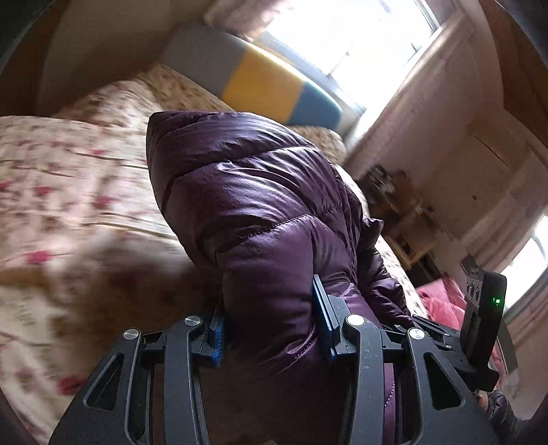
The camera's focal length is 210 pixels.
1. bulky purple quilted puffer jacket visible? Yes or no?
yes
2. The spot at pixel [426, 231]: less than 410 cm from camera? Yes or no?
yes
